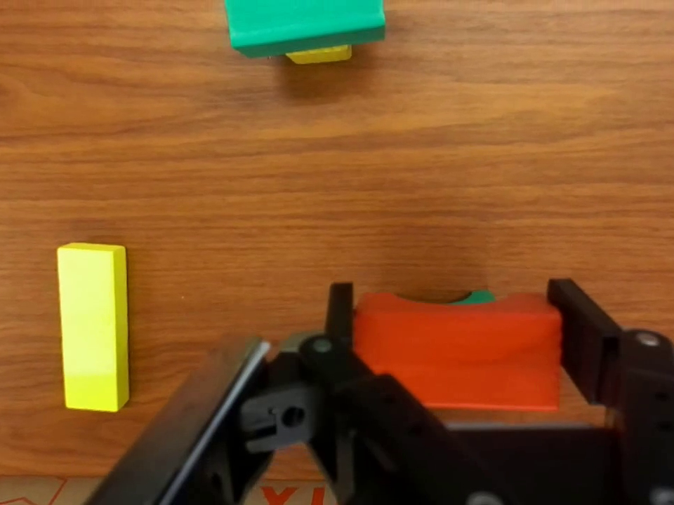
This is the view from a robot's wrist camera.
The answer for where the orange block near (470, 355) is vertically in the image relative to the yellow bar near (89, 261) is down.
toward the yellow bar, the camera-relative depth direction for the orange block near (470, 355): farther
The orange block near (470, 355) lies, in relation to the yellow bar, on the right side of it in the image.
